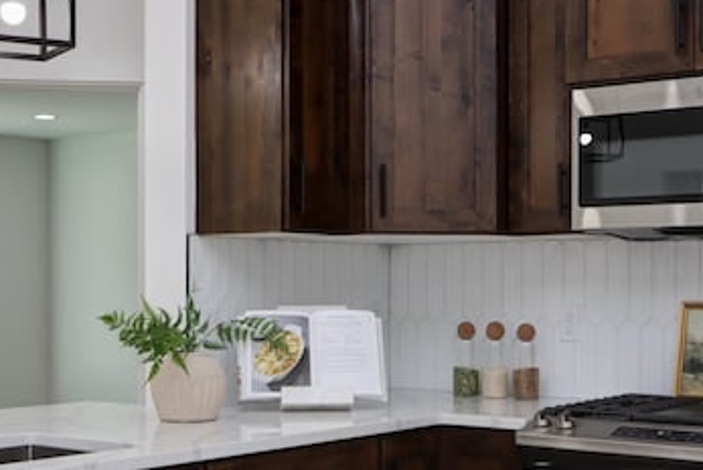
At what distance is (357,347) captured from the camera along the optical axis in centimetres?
351

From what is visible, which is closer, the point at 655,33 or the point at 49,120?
the point at 655,33

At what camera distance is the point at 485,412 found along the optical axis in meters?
3.38

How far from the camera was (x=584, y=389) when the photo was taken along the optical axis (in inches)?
151

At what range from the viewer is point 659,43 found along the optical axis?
323 cm

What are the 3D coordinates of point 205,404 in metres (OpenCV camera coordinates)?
(-0.37, 0.42, 3.06)

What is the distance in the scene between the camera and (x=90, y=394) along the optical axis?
9.17 metres

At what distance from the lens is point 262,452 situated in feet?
9.11

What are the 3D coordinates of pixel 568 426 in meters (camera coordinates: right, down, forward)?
(0.55, 0.48, 3.10)

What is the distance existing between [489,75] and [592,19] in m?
0.37

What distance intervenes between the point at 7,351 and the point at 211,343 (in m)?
6.06

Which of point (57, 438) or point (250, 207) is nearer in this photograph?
point (57, 438)

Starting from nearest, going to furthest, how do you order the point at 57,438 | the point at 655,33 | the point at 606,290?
the point at 57,438
the point at 655,33
the point at 606,290

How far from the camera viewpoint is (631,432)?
9.97 feet

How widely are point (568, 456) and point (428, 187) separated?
0.93 m

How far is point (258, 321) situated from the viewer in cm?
337

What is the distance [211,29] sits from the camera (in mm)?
3622

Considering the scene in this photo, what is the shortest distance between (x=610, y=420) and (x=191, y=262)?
128 centimetres

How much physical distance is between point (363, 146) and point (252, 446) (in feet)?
3.78

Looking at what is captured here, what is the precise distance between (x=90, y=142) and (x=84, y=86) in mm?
4477

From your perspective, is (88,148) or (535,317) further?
(88,148)

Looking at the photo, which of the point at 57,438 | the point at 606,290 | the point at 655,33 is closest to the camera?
the point at 57,438

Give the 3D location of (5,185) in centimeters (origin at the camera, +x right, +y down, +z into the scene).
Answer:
(-263, -38, 932)
